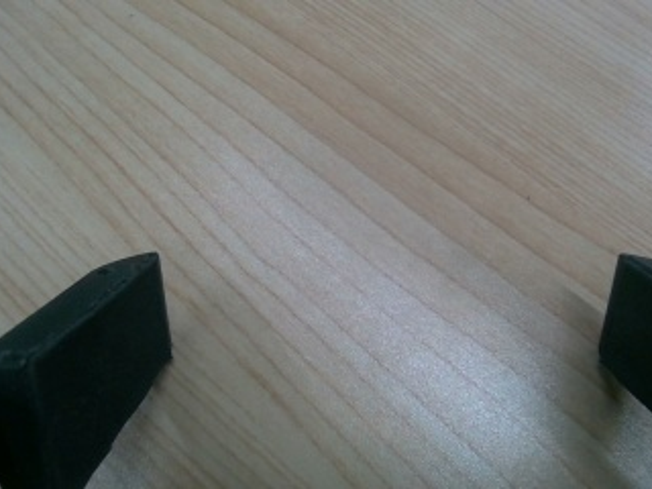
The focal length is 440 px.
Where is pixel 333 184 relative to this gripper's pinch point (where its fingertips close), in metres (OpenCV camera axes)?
(-0.011, -0.022, 0.002)

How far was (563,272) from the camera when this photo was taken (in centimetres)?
10.0

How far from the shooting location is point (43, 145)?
123mm

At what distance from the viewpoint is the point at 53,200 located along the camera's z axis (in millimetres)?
115

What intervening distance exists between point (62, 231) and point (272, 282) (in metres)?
0.05

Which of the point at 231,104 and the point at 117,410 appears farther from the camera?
the point at 231,104

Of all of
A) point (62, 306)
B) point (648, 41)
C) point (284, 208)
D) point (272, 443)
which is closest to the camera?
point (62, 306)

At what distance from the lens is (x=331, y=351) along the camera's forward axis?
9.4 centimetres

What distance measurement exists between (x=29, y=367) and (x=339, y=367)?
0.183ft

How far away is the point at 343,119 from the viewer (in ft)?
0.41

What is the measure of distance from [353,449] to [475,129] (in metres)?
0.09

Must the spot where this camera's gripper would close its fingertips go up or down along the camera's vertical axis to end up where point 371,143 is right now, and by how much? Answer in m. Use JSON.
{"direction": "up", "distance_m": 0.034}

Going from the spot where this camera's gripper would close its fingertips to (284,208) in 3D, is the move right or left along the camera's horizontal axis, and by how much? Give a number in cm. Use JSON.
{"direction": "left", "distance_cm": 2.4}

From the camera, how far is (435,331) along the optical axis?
95mm

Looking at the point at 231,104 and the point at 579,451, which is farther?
the point at 231,104

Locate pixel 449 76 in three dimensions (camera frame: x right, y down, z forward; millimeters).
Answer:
(37, -50, 130)

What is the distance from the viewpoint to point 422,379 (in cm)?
9.1

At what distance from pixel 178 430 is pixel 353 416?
0.04 m

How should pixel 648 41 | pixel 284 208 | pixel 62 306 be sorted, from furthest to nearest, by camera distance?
pixel 648 41, pixel 284 208, pixel 62 306

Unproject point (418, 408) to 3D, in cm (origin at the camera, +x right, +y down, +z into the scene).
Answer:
(1.9, 3.3, 8.8)

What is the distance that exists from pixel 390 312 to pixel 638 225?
0.217 feet

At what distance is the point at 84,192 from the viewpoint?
116 millimetres

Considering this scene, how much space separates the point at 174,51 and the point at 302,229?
76 mm

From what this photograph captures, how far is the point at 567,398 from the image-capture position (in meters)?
0.09

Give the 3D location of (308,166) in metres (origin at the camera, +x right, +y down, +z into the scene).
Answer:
(-0.004, -0.021, 0.117)

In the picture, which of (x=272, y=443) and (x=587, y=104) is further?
(x=587, y=104)

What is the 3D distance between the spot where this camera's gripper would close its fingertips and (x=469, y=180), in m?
0.03
